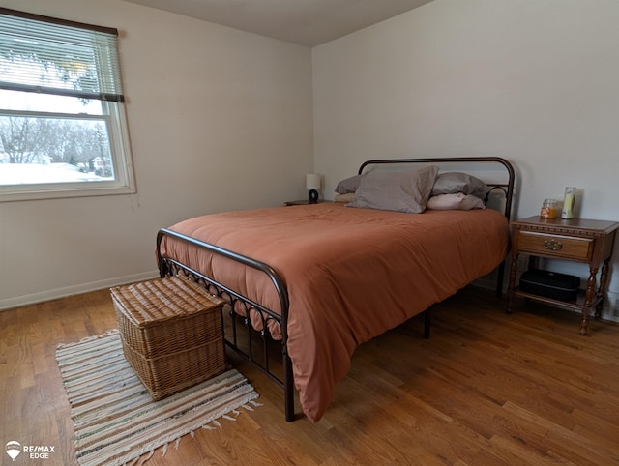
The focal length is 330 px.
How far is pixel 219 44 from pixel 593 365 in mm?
3940

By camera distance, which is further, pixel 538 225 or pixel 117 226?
pixel 117 226

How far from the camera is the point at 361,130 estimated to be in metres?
3.74

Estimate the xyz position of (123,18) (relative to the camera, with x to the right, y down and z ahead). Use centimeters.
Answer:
(-159, -183, 284)

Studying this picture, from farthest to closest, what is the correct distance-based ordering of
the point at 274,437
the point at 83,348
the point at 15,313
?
the point at 15,313
the point at 83,348
the point at 274,437

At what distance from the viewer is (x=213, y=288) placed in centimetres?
192

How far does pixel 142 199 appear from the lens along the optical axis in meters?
3.17

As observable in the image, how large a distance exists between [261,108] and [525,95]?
101 inches

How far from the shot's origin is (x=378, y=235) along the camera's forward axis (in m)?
1.71

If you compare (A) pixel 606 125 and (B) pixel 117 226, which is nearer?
(A) pixel 606 125

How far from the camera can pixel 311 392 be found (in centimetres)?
125

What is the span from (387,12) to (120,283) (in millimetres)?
3569

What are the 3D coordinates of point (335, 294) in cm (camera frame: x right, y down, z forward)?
(10, 25, 136)

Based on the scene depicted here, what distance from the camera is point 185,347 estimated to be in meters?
1.62

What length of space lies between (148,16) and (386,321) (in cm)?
325

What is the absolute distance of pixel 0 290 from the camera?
2.63 metres

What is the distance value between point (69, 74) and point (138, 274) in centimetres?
179

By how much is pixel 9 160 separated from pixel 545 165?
13.4 ft

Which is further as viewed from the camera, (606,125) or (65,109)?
(65,109)

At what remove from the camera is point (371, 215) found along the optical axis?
8.04 ft

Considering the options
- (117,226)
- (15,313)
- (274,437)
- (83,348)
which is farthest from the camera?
(117,226)

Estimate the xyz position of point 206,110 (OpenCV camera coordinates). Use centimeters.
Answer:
(-105, -125, 340)

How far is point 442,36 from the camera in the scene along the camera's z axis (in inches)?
114
